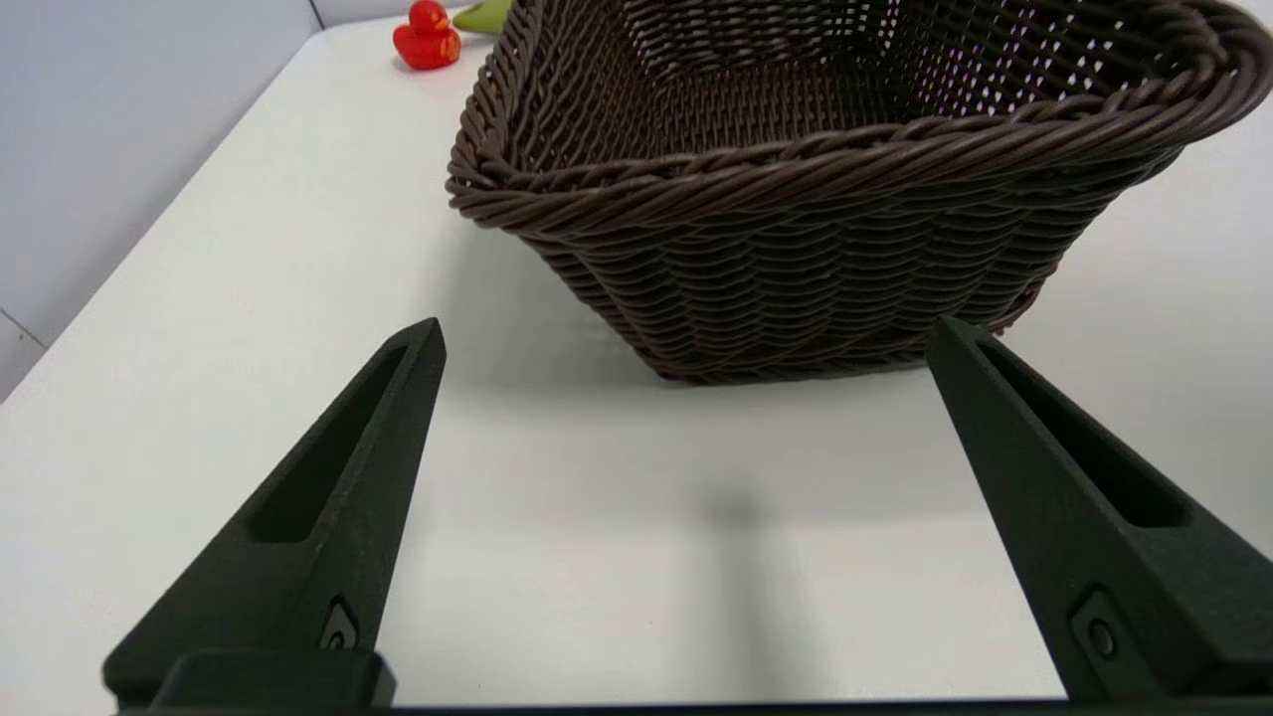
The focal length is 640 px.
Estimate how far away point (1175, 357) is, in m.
0.215
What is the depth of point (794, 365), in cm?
22.2
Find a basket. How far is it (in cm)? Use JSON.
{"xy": [798, 175], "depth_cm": 13.7}
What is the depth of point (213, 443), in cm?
24.9
